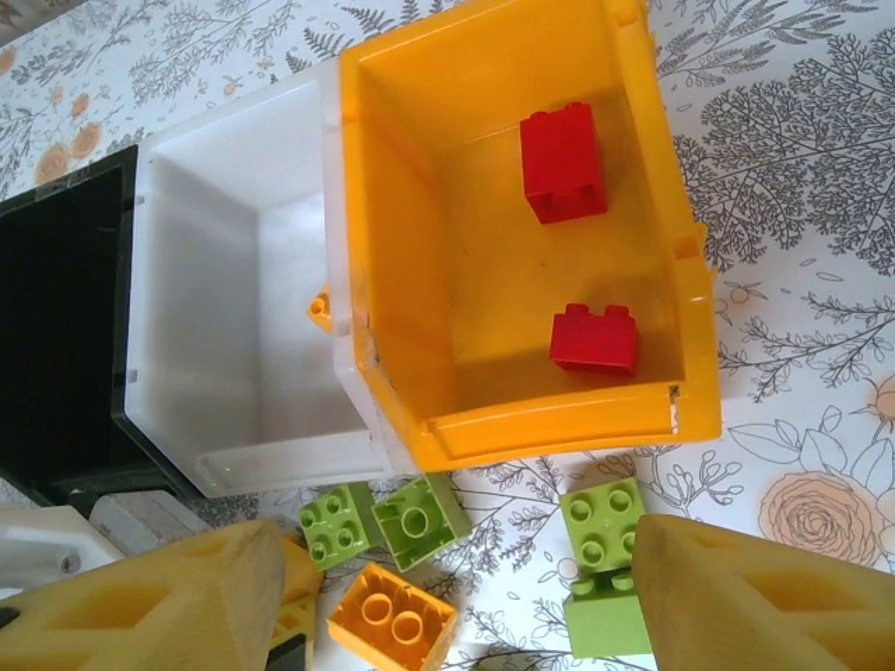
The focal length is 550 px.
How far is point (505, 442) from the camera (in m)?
0.217
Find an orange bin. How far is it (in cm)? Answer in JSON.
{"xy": [560, 421], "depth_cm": 20.7}
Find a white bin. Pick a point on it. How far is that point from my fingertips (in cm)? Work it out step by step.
Where the fingertips would meet: at (458, 543), depth ≈ 9.3 cm
White bin: at (239, 280), depth ≈ 31.3 cm
Forward = object depth - fingertip depth = 31.3 - 9.3 = 22.0 cm
Right of the fingertips ≈ -12.3 cm
Down from the fingertips ≈ -6.7 cm
Distance = sqrt(forward^2 + right^2 + down^2) = sqrt(22.0^2 + (-12.3)^2 + (-6.7)^2) = 26.1 cm
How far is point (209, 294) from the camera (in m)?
0.288
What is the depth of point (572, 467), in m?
0.241
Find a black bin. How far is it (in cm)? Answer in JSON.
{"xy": [63, 351], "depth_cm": 33.2}
